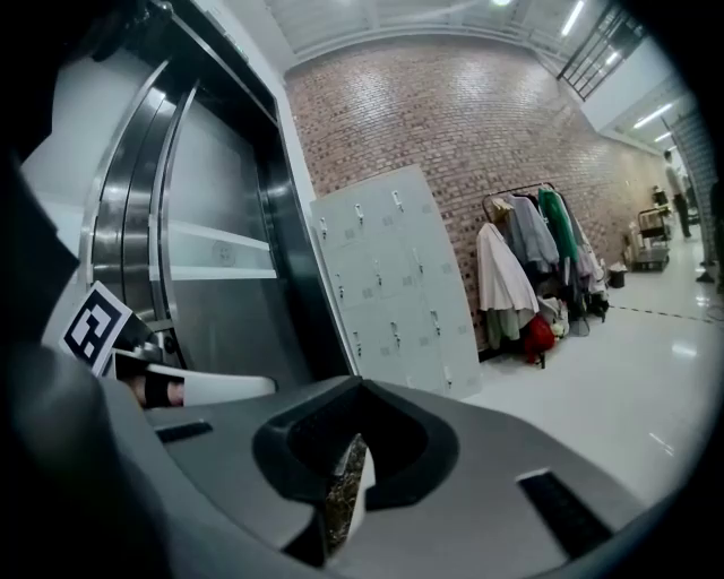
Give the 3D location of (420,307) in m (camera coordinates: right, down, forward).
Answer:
(0.388, 0.131, 1.111)

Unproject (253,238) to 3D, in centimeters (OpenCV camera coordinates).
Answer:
(-63.8, -29.2, 88.3)

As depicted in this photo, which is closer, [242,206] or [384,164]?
[242,206]

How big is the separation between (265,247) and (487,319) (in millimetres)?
1836

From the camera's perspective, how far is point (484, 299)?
3.982 feet

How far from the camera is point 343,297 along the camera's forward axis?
3.922 ft

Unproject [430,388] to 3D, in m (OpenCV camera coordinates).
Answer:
(0.509, 0.759, 1.124)

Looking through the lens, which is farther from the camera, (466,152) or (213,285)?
(466,152)

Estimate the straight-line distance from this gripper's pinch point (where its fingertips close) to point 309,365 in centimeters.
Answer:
106.7

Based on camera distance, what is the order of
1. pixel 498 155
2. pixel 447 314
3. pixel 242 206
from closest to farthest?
pixel 242 206
pixel 447 314
pixel 498 155

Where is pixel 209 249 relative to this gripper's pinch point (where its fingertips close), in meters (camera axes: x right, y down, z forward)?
(-0.657, -0.220, 0.479)

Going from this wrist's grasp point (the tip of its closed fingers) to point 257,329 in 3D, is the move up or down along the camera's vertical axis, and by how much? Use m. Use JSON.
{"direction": "down", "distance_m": 0.150}

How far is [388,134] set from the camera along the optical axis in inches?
57.45

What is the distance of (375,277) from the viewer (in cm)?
115.2

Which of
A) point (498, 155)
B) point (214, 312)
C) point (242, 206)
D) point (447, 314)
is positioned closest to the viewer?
point (214, 312)

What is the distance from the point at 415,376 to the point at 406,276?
2.393ft

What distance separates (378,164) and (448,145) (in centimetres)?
79.3

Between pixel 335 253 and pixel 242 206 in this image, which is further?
pixel 335 253

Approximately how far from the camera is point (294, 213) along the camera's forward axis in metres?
1.038

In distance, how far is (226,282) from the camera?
0.644 meters

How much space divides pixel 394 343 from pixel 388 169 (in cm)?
160.5

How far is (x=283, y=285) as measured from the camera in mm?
1025

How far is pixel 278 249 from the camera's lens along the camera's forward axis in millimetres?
1058

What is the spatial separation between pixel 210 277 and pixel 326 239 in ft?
2.589

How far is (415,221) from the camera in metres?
1.089

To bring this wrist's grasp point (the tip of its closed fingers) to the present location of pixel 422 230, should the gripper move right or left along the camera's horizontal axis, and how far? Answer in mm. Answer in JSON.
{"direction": "right", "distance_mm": 411}

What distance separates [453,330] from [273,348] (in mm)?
1124
